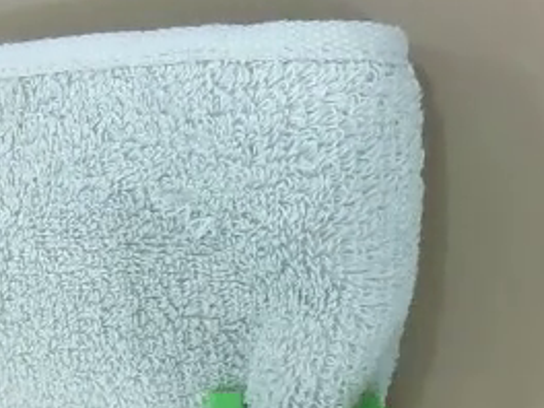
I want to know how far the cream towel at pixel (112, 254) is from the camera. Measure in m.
0.144 m.
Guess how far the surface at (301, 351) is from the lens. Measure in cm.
13.6 cm.
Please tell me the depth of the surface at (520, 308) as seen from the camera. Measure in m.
0.148 m.
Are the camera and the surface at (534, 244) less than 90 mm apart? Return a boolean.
False
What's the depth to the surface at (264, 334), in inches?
5.5 in.
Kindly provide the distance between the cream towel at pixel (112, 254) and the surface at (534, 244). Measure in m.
0.084 m.
